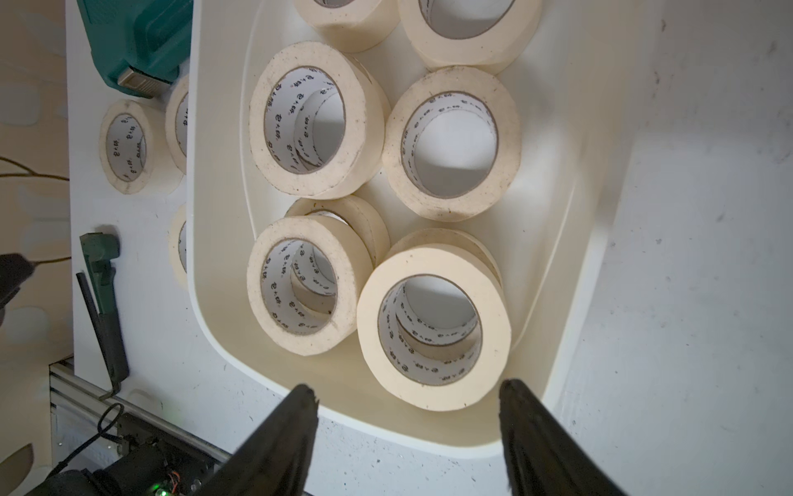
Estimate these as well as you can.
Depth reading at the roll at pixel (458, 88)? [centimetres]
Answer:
22.5 cm.
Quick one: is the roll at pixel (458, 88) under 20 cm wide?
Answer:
Yes.
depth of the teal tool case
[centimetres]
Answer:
31.9 cm.
